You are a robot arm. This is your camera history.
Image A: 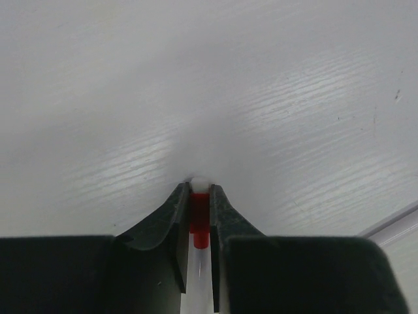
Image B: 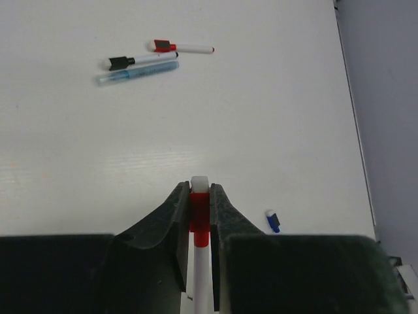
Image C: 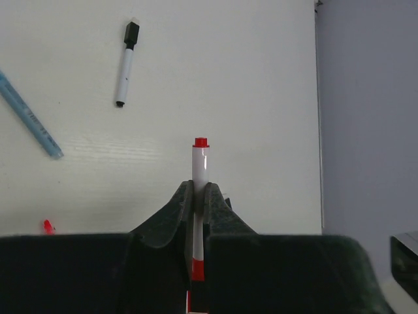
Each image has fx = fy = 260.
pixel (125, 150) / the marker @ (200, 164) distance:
0.191 m.
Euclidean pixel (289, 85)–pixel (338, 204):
0.346 m.
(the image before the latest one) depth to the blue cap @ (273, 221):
0.424 m.
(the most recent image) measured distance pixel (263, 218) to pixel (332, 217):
0.306 m.
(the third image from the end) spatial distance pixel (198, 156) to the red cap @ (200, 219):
0.035 m.
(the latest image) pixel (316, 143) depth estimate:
0.678 m.
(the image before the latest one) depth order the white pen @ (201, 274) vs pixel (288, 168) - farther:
Pixel (288, 168).
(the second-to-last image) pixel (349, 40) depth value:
0.719 m.
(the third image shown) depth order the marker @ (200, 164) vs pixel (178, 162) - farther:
Pixel (178, 162).
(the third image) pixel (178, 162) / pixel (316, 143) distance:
0.461 m.
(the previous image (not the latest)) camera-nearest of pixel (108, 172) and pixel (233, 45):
Pixel (108, 172).
